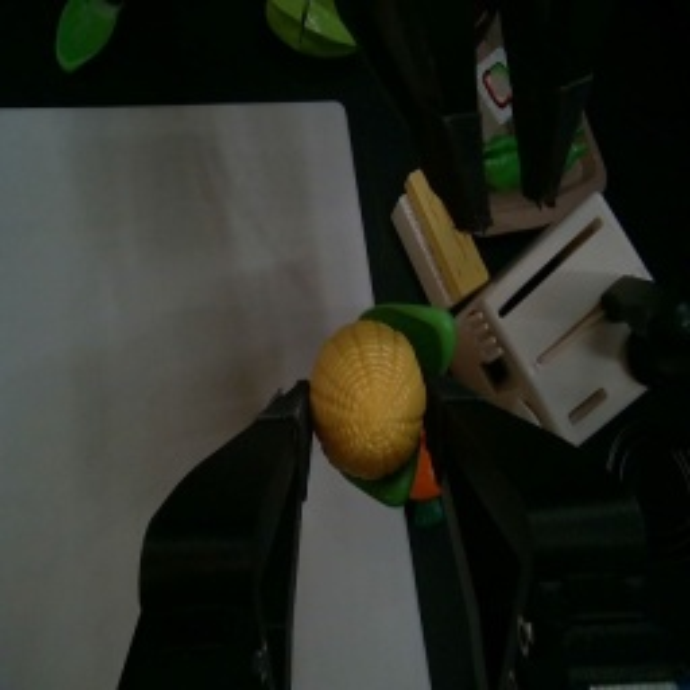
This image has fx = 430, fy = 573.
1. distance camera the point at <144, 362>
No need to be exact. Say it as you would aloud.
Twenty-five centimetres.
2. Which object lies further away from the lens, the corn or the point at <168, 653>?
The corn.
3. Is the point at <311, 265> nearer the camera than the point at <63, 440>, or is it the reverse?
The point at <63, 440>.
